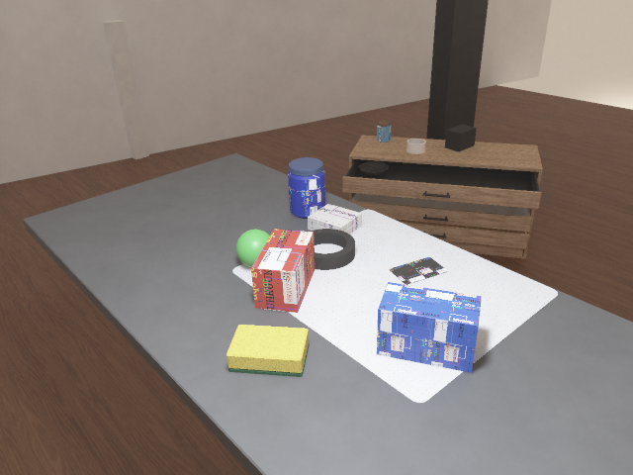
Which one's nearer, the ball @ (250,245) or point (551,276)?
The nearer one is the ball @ (250,245).

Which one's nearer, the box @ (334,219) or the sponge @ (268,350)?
The nearer one is the sponge.

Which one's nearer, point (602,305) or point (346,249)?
The nearer one is point (346,249).

